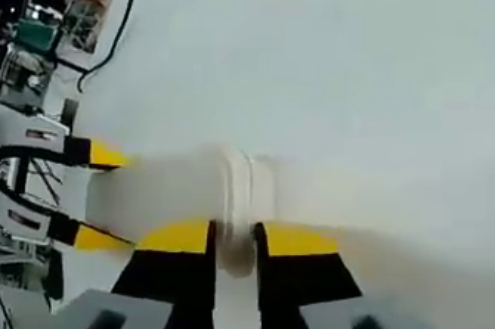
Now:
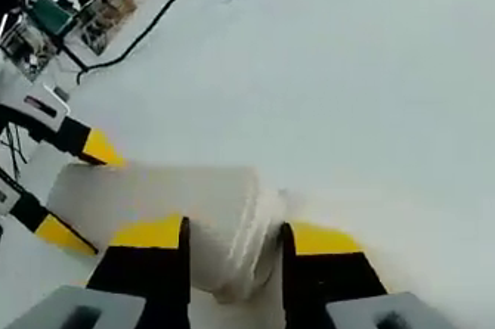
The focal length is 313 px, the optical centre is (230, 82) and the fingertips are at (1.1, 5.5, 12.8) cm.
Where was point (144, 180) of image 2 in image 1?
[153, 170]
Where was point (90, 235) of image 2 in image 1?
[126, 234]
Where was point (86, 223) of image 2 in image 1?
[119, 225]
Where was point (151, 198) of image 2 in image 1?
[163, 185]
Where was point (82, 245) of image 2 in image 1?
[122, 245]
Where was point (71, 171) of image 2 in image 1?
[97, 179]
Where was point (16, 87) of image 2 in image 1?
[15, 127]
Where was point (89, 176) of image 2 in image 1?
[112, 179]
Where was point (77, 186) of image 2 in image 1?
[105, 192]
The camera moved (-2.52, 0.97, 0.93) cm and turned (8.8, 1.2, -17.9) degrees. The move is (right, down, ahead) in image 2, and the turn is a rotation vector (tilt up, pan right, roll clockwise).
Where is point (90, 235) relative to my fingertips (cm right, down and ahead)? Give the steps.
Same point in image 1: (126, 234)
Lens distortion: significant, but it mostly cancels in the depth
Without the rotation = (126, 234) rotated by (-8.8, -1.2, 17.9) degrees = (56, 254)
Parallax in x = 56 - 90 = -34 px
Pixels from centre = 56 - 230 = -174 px
Depth = (focal length * move right - pixels from centre * move ahead) / parallax = (313 * (-2.52) - (-174) * 0.93) / (-34) = (-788.76 - (-161.82)) / (-34) = -626.94 / (-34) = 18.4 cm
Right of the camera ≈ -9.8 cm
Down from the camera ≈ 10.7 cm
Offset = (right, down, depth) - fingertips = (-9.8, 10.7, 18.4) - (1.1, 5.5, 12.8) = (-10.9, 5.2, 5.6) cm
Would closing now pinch that exact spot? no
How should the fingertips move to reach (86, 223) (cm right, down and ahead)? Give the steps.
Same point in image 1: (119, 225)
Lens distortion: significant, but it mostly cancels in the depth
Without the rotation = (119, 225) rotated by (-8.8, -1.2, 17.9) degrees = (53, 241)
Parallax in x = 53 - 86 = -33 px
Pixels from centre = 53 - 230 = -177 px
Depth = (focal length * move right - pixels from centre * move ahead) / parallax = (313 * (-2.52) - (-177) * 0.93) / (-33) = (-788.76 - (-164.61)) / (-33) = -624.15 / (-33) = 18.9 cm
Right of the camera ≈ -10.3 cm
Down from the camera ≈ 10.0 cm
Offset = (right, down, depth) - fingertips = (-10.3, 10.0, 18.9) - (1.1, 5.5, 12.8) = (-11.4, 4.5, 6.1) cm
Would closing now pinch that exact spot? no
